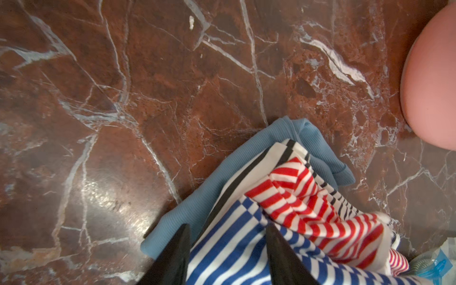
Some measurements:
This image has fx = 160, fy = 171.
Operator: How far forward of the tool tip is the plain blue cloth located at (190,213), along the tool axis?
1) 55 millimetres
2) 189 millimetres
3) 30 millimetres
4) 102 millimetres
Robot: 3
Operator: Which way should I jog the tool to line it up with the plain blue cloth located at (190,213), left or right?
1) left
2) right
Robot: 1
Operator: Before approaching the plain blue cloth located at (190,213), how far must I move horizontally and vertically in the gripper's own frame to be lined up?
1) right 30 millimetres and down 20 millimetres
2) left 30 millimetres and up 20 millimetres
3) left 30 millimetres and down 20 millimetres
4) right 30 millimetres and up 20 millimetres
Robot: 3
